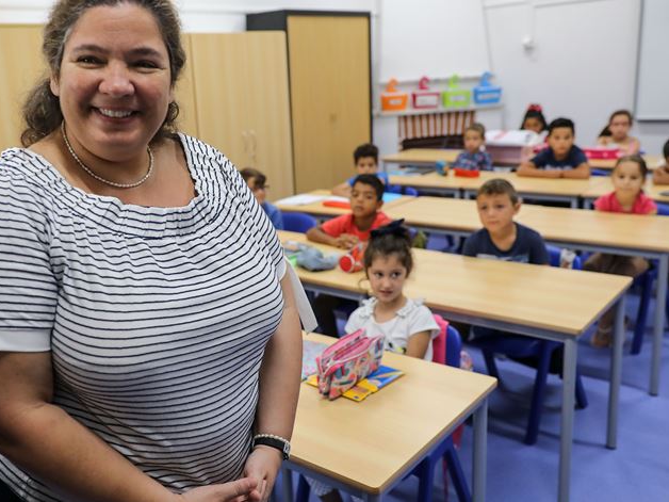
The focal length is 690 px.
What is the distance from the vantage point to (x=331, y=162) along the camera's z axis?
6333 millimetres

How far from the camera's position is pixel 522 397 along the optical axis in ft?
10.7

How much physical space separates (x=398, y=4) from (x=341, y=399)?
20.2 feet

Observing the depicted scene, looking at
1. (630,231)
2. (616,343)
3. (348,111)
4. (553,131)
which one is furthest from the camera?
(348,111)

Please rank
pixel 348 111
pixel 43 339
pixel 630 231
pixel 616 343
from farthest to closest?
pixel 348 111
pixel 630 231
pixel 616 343
pixel 43 339

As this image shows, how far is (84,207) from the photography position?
994 mm

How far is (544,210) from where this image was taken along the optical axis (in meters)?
4.00

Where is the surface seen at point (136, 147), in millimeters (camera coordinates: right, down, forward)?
(-308, -161, 1064)

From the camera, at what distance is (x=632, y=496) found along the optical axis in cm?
253

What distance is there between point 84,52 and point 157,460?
627 mm

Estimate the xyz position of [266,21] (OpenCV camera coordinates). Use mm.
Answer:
(-571, -1928, 5789)

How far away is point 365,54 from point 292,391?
565 cm

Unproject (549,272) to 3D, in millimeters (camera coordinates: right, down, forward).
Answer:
(890, 88, 2908)

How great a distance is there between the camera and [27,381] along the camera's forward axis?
917mm

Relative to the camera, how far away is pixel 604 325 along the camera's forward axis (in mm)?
3838

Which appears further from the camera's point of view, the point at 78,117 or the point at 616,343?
the point at 616,343

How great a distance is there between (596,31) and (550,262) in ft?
15.1

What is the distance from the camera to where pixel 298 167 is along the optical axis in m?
6.02

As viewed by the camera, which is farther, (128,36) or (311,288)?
(311,288)

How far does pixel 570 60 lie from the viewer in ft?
23.5

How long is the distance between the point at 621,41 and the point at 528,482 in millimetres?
5481

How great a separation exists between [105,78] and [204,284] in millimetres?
334
